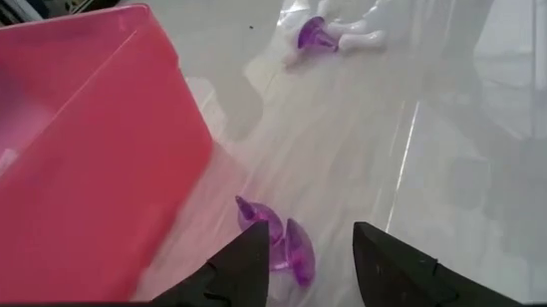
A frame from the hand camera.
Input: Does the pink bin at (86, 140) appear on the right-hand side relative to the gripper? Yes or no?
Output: No.
